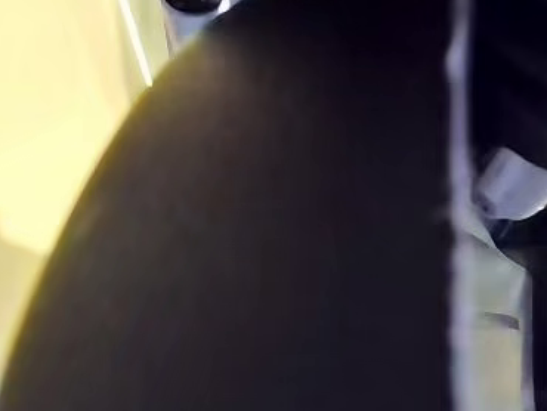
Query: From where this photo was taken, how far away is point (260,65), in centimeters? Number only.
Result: 6.9
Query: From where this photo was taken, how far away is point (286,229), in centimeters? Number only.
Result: 6.0
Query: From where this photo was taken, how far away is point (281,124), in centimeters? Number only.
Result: 6.5
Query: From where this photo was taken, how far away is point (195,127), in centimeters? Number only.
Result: 7.1
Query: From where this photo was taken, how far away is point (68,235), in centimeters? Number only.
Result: 7.7
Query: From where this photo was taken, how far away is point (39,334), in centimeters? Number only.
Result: 7.1
